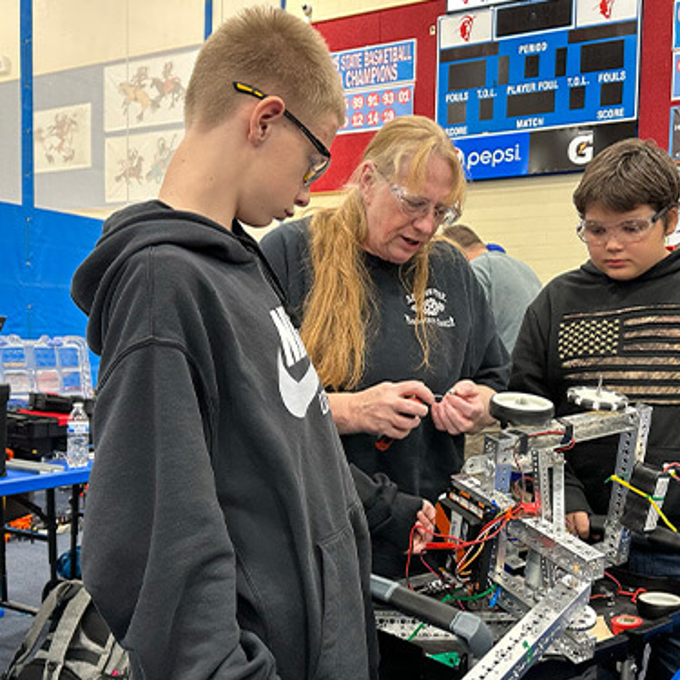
Tell me how long the water bottle located at 78,437 is, end to end. Give it in metres. No need to be exact. Answer in JSON. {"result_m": 0.2}
If I drew a straight line from the woman with long blonde hair located at 396,312 to the water bottle located at 78,437, how long would it be (metres)? No need to be exact. Answer in JSON. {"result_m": 1.8}
